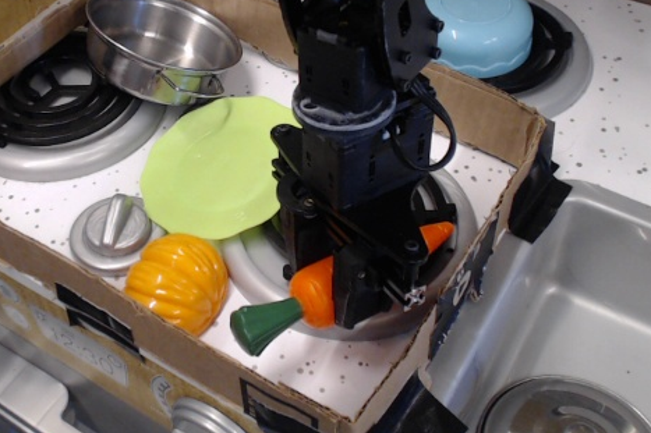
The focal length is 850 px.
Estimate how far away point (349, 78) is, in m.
0.303
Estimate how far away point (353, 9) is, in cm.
31.0
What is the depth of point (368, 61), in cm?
30.1
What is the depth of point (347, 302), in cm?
35.6
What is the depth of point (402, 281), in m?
0.331
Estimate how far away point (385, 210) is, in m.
0.340
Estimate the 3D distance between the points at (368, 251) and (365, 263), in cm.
0.5
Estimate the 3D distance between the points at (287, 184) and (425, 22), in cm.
10.4
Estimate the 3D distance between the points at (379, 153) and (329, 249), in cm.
8.6
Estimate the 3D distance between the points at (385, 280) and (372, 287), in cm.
1.4
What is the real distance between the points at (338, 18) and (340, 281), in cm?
11.3
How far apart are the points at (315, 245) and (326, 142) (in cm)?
8.6
